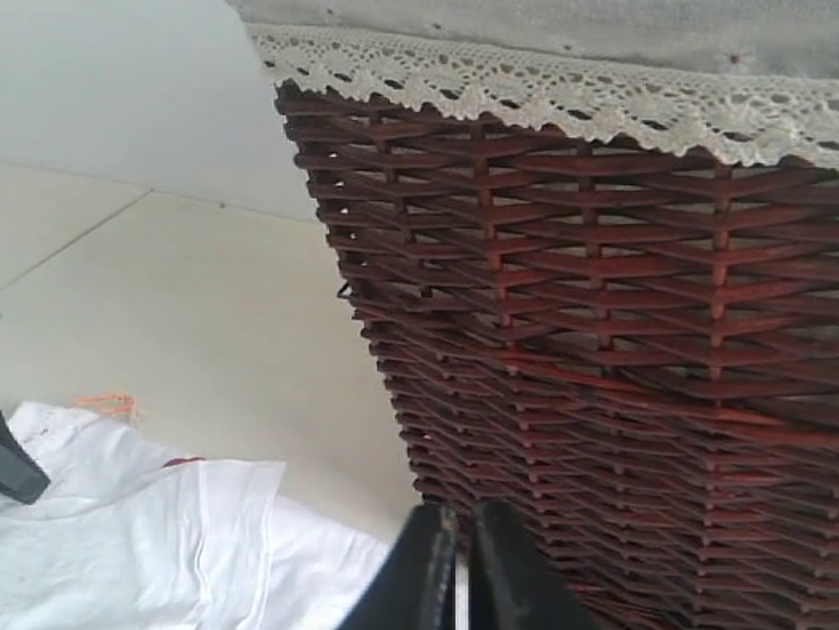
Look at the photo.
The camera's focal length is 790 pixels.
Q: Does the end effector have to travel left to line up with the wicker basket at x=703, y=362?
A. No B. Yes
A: A. No
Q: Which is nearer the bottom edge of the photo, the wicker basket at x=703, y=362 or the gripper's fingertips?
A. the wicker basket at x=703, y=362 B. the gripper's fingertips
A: B. the gripper's fingertips
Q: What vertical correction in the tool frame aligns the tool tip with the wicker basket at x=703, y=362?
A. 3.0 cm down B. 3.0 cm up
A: A. 3.0 cm down
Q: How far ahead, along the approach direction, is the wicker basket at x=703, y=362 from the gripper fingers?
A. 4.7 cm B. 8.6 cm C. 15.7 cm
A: C. 15.7 cm
